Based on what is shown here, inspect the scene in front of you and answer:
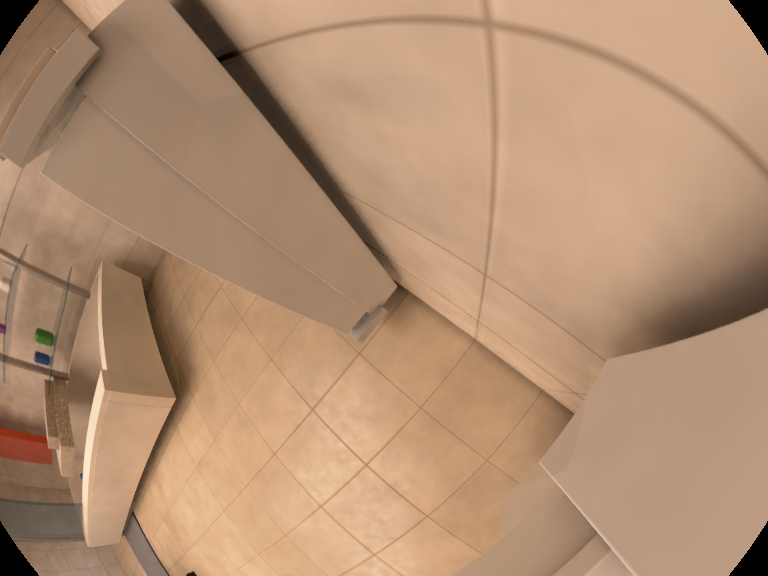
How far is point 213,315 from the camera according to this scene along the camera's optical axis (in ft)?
4.27

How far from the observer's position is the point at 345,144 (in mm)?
282

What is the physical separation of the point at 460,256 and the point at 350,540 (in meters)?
1.13

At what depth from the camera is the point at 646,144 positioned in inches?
2.50

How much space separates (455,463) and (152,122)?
107.3 cm

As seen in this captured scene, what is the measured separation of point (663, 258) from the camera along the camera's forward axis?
0.10m

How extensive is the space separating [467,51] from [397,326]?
92.2 cm

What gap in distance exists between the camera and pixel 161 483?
3.503 feet

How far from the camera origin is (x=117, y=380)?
2.568 ft

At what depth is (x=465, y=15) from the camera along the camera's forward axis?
7.2cm

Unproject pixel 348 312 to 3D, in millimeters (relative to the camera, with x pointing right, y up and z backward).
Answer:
(-94, -65, -714)

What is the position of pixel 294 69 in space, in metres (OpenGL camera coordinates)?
(-0.085, 0.208, -0.189)

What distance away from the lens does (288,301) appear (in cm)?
50.9

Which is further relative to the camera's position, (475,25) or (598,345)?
(598,345)

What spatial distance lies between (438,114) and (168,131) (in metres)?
0.27

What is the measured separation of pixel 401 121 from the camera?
0.597 feet

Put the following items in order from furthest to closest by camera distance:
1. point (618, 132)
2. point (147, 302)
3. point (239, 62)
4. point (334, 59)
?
point (147, 302) > point (239, 62) > point (334, 59) > point (618, 132)

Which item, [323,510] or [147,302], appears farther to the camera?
[147,302]

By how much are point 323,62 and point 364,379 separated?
0.94 m

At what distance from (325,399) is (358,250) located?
0.66 meters

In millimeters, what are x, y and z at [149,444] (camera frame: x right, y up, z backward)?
(-1418, -947, -998)

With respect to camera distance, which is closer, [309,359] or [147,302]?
[309,359]

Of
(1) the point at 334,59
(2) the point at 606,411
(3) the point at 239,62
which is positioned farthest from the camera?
(3) the point at 239,62
